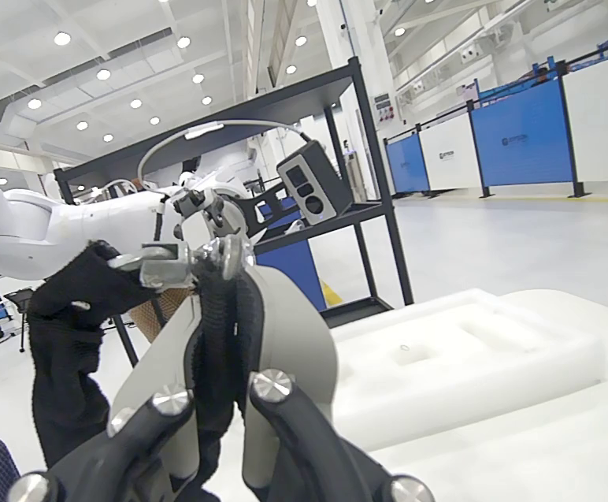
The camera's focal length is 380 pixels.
larger camera distance the surface at (x=51, y=10) or the surface at (x=585, y=9) = surface at (x=585, y=9)
the surface at (x=585, y=9) to the surface at (x=51, y=10) dist (cm) = 619
sensor-to-surface at (x=166, y=12) distance (cm) = 511
nearest pick (the surface at (x=506, y=198), the surface at (x=427, y=63)) = surface at (x=506, y=198)
